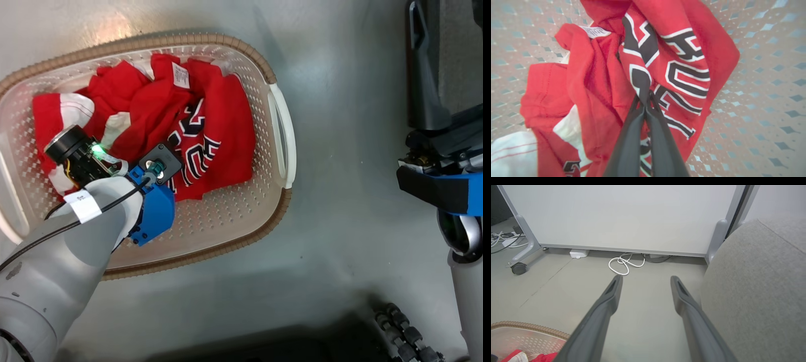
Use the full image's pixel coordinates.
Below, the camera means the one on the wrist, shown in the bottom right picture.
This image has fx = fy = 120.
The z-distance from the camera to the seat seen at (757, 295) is 141 mm.
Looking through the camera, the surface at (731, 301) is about 184 mm away.
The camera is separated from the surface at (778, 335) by 105 mm.
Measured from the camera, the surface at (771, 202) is 398 mm away.
